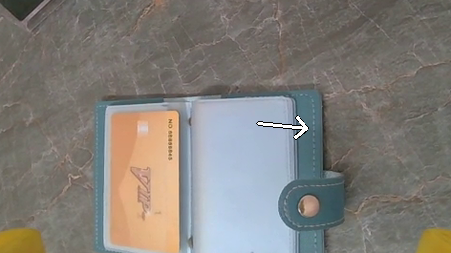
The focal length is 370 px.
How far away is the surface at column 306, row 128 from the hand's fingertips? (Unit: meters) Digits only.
0.109
